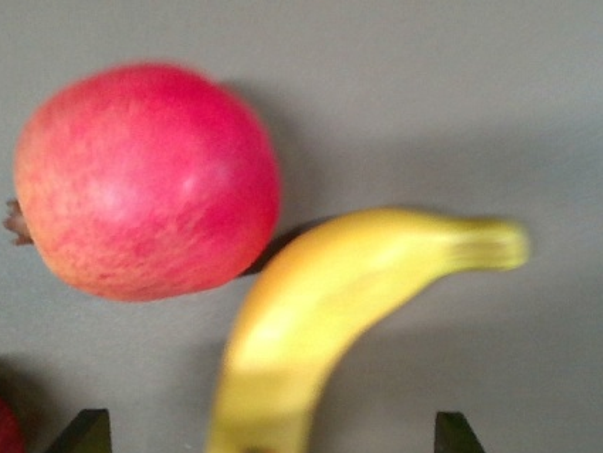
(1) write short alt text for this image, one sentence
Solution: A pomegranate and a yellow banana on a plain grey surface, with dark gripper tips at the bottom edge.
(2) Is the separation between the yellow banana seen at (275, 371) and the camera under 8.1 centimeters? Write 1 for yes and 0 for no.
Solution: 0
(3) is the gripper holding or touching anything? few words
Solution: no, nothing yet
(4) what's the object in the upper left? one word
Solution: pomegranate
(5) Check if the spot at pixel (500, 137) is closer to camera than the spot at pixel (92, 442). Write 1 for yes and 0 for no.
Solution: 0
